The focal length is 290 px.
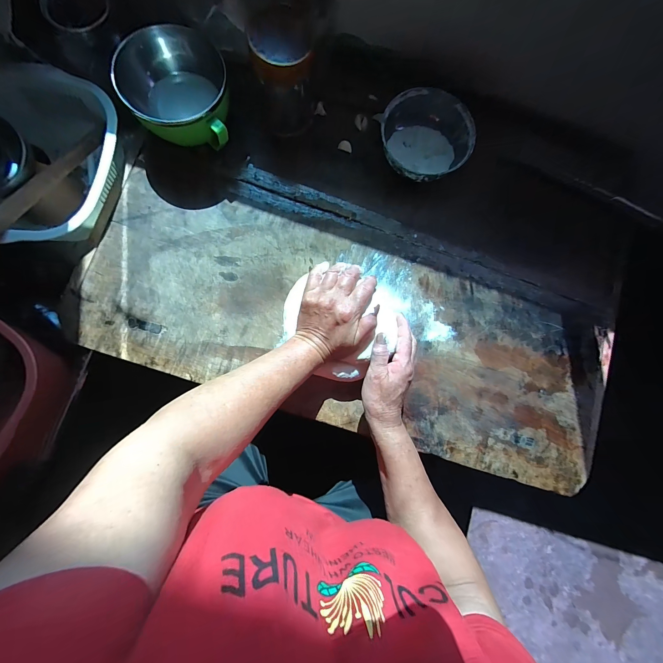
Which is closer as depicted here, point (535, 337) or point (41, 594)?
point (41, 594)

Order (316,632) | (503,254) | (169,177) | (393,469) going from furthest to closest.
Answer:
(503,254)
(169,177)
(393,469)
(316,632)

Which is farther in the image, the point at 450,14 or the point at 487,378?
the point at 450,14

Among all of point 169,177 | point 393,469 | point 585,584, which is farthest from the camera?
point 585,584

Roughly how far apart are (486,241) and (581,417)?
324mm

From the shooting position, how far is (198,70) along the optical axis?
424 mm

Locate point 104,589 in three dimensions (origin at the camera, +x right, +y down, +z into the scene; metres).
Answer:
(-0.100, 0.115, 0.129)

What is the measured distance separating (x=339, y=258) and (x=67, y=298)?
0.398 meters

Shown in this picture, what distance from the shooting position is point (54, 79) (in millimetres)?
452

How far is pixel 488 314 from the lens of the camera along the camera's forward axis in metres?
0.467

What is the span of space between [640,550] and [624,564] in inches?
2.83

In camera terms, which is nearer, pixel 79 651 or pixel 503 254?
pixel 79 651

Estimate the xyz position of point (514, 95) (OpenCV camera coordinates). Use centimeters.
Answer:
(32.8, -42.3, 52.3)

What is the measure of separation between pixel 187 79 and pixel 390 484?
62.7cm

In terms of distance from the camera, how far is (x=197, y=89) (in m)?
0.440

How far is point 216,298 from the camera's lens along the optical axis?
1.435 ft

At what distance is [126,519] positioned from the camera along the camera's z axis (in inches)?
6.20

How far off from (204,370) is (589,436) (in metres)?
0.593

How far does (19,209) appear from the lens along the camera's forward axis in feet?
1.336

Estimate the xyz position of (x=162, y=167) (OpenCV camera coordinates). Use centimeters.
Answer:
(-26.2, -25.4, 45.2)

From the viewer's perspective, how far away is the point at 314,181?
47.8 centimetres

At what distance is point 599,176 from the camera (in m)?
0.531

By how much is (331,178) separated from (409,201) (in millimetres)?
134
